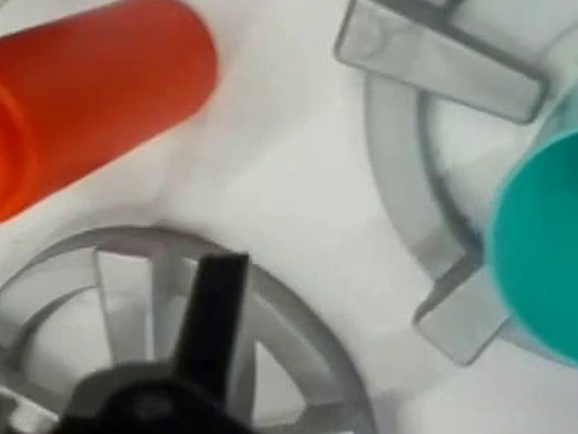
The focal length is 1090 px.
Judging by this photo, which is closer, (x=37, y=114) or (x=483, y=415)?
(x=37, y=114)

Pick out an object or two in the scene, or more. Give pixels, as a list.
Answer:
- grey stove ring (399, 167)

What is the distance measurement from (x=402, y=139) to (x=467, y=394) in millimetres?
82

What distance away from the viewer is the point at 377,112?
282 mm

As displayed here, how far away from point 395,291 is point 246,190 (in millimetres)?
52

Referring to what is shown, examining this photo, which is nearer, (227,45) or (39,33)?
(39,33)

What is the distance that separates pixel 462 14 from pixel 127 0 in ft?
0.295

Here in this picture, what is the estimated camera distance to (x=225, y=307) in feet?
0.452

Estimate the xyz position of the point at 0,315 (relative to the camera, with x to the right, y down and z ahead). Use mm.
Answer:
(-90, 31, 351)

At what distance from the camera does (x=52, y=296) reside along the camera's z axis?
0.338 meters

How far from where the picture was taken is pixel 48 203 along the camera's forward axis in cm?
34.3

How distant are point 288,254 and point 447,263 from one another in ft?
0.164

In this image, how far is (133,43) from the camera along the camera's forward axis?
26.8 cm

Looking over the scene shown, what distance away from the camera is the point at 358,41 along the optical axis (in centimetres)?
26.3

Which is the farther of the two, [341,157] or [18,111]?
[341,157]

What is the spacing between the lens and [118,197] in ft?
1.087

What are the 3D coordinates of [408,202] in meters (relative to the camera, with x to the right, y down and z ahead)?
(0.032, -0.004, 0.289)

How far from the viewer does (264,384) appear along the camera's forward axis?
0.320 meters
